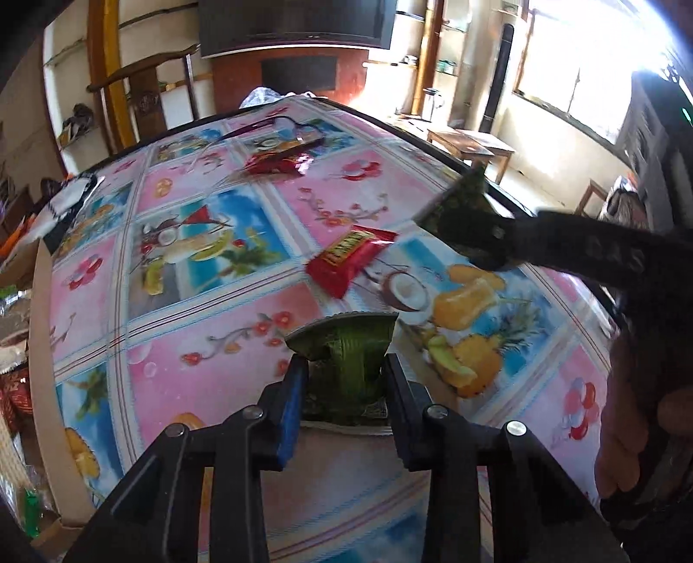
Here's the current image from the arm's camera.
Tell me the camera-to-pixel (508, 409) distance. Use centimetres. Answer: 12.0 cm.
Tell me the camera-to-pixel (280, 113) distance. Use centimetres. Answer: 39.9 cm.
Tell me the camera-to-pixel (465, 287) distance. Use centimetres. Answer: 17.3 cm.
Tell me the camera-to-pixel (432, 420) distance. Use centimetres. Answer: 7.2 cm.
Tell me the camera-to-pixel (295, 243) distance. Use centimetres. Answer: 19.2 cm.
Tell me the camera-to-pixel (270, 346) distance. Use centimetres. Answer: 14.0 cm.
